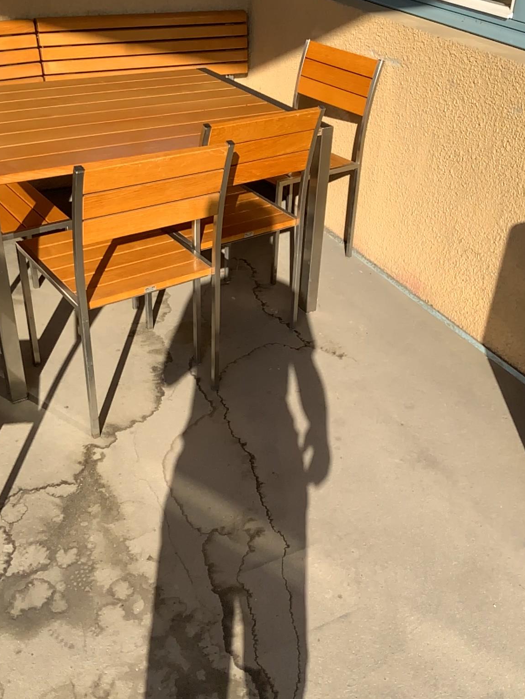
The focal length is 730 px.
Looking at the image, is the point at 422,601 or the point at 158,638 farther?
the point at 422,601

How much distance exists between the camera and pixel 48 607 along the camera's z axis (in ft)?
5.64

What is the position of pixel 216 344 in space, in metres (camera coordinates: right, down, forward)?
(-0.17, -0.02, 2.68)

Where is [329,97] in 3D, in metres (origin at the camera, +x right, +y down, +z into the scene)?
(0.29, -1.09, 3.14)

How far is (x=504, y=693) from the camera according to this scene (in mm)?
1585

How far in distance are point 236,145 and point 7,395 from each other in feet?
3.54

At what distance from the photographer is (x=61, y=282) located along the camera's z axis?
225 centimetres

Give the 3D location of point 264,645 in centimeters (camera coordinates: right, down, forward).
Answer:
(0, 67, 166)

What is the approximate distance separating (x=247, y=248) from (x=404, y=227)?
0.71 m

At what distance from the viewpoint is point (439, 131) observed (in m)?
2.70

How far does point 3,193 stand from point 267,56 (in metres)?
1.75

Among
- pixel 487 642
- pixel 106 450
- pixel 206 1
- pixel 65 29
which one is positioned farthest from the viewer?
pixel 206 1

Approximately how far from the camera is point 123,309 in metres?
2.83

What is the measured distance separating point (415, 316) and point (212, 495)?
4.15ft

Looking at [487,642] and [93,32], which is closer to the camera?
[487,642]

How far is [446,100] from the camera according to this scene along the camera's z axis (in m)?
2.63

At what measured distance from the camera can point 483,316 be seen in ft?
8.88

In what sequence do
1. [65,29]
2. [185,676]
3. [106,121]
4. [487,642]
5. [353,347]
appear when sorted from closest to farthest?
1. [185,676]
2. [487,642]
3. [106,121]
4. [353,347]
5. [65,29]

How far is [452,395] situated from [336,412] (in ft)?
1.40

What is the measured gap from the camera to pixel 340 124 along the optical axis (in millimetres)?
3247

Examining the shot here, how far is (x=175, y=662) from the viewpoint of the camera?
161 cm

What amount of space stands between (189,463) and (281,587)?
0.51 metres
